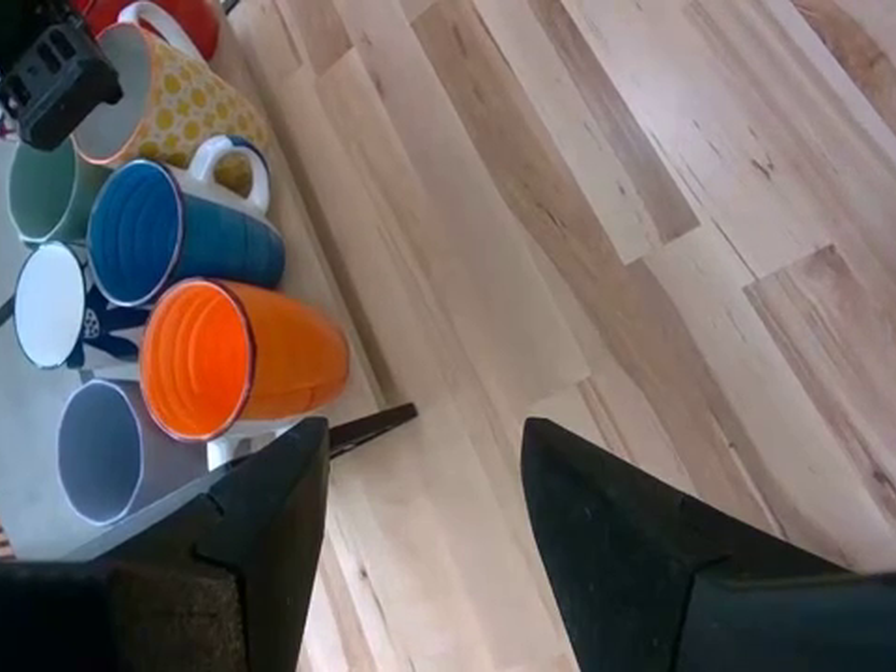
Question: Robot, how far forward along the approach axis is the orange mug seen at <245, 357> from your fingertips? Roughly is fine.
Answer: 18 cm.

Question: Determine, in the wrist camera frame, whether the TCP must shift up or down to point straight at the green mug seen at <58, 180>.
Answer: Up.

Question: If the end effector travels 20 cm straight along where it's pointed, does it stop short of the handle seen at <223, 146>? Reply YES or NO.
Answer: YES.

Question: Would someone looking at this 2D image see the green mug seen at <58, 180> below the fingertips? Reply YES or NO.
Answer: NO.

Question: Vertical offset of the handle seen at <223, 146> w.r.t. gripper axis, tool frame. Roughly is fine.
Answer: Up by 4 cm.

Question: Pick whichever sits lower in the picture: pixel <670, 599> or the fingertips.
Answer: Pixel <670, 599>.

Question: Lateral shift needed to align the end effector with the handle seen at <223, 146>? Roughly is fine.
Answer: Left by 10 cm.

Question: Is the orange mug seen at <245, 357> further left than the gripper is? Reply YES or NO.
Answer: YES.

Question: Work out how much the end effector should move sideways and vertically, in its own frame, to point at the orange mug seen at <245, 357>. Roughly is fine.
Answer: Left by 8 cm, down by 5 cm.

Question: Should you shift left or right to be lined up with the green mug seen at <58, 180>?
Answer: Left.

